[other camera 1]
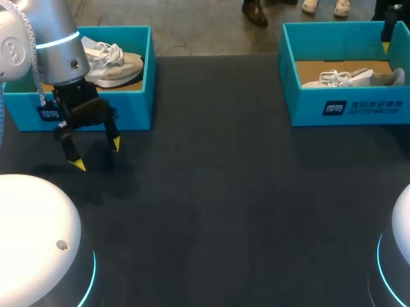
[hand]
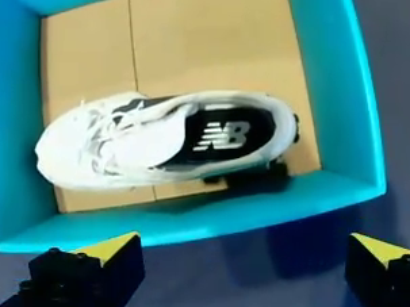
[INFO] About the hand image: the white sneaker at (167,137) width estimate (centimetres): 7.2
